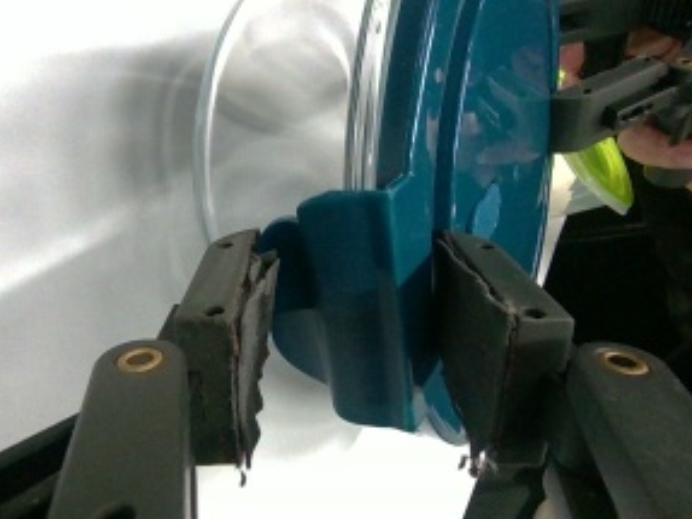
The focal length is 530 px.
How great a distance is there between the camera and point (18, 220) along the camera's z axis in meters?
0.129

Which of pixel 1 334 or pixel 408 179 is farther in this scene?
pixel 1 334

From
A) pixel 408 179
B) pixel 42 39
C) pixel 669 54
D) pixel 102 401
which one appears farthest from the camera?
pixel 669 54

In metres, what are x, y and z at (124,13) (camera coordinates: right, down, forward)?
(-0.081, -0.090, 0.183)

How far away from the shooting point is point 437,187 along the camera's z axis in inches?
4.25

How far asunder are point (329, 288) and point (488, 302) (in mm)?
30

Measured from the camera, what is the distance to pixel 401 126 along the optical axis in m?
0.096

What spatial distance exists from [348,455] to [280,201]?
0.312 ft

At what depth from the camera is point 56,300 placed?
128 millimetres

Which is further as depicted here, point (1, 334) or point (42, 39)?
point (42, 39)

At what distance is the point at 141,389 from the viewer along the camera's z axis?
0.061m

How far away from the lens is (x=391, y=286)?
0.309 feet

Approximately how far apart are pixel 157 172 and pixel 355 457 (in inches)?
4.60

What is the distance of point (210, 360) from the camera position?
7.3 centimetres

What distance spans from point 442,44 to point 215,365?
7.2cm

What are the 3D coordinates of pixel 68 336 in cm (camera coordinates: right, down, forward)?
(-7.0, 2.0, 12.7)

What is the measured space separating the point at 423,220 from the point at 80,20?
0.144 meters

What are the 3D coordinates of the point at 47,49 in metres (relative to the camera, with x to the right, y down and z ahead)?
(-0.093, -0.065, 0.154)

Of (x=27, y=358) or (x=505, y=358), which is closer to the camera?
(x=505, y=358)

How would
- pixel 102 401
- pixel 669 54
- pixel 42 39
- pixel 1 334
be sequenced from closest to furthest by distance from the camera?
pixel 102 401 < pixel 1 334 < pixel 42 39 < pixel 669 54

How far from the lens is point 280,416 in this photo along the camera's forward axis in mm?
165

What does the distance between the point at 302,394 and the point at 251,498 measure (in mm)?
38

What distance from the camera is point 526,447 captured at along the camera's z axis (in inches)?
3.16
